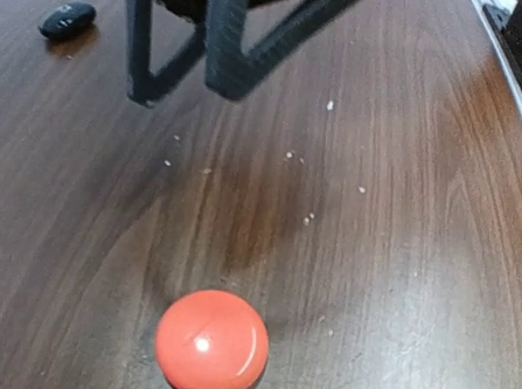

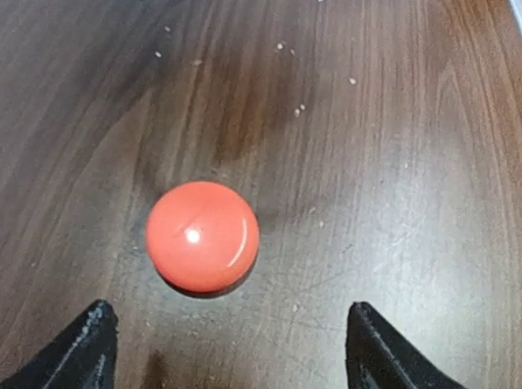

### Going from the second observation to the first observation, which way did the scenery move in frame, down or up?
Down.

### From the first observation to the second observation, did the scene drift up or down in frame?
Up.

